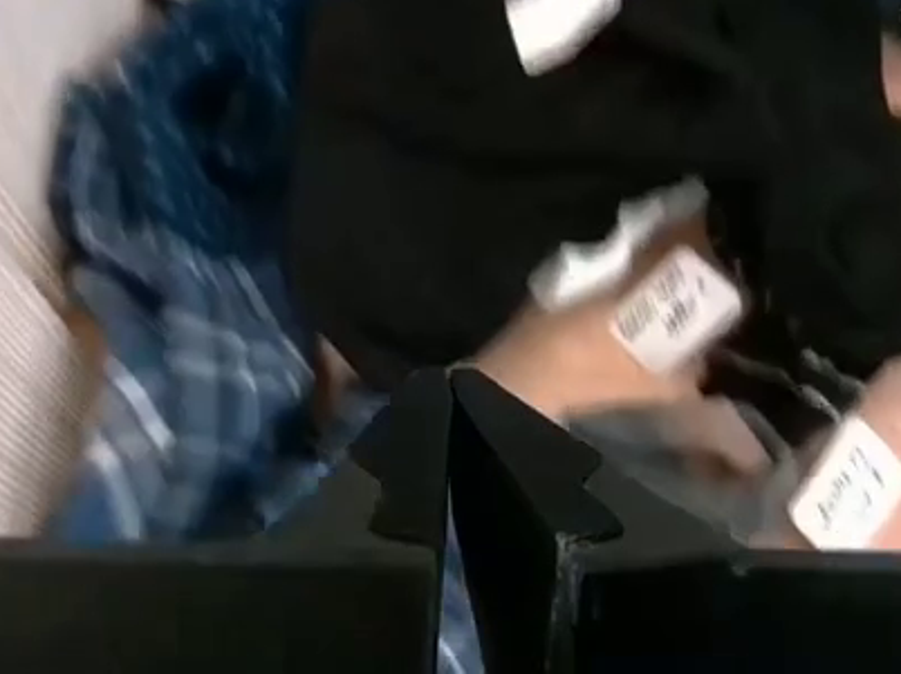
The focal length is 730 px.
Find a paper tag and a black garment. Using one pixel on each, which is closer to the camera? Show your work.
Paper tag: at (850, 495), depth ≈ 28.1 cm
Black garment: at (471, 162), depth ≈ 35.3 cm
Comparison: 28.1 < 35.3
Closer: paper tag
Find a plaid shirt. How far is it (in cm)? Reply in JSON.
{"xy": [202, 462], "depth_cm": 23.9}
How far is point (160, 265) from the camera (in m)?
0.303
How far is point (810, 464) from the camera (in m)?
0.290
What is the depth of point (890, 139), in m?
0.333
